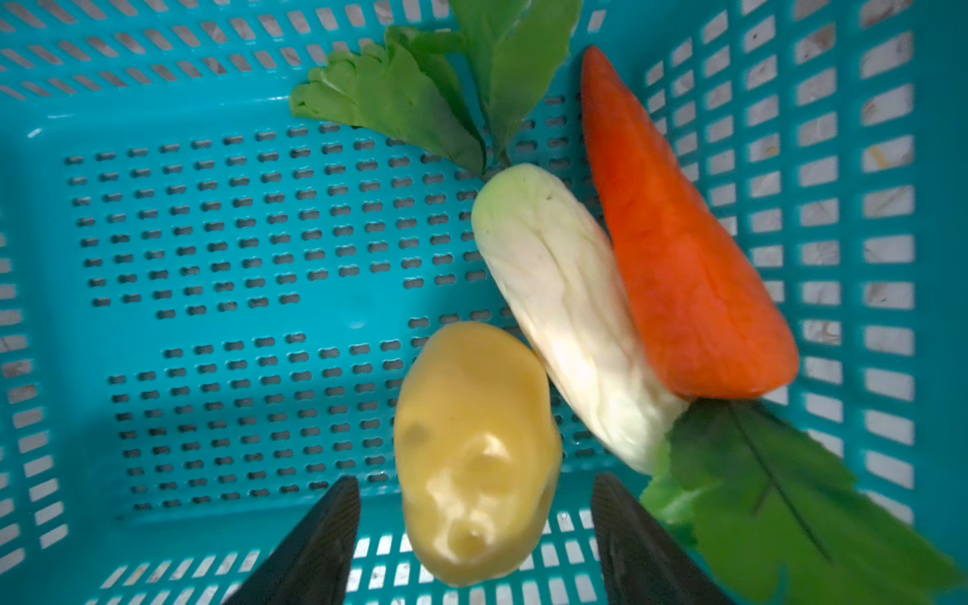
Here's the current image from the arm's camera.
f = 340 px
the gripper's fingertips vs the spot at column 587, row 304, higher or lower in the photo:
Lower
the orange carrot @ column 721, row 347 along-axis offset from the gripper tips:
2.3 centimeters
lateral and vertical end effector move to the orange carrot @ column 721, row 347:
Right 7.5 centimeters, up 2.9 centimeters
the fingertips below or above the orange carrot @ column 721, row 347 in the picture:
Below
